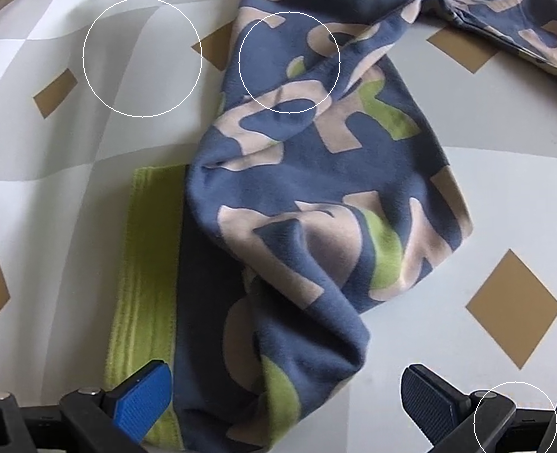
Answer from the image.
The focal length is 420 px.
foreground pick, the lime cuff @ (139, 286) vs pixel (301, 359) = Pixel (301, 359)
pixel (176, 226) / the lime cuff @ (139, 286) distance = 0.036 m
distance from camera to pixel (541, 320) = 0.176 m
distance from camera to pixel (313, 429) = 0.168 m
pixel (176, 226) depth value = 0.211 m
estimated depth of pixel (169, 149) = 0.245 m
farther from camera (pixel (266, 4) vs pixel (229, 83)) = Pixel (266, 4)
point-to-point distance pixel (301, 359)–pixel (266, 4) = 0.262 m
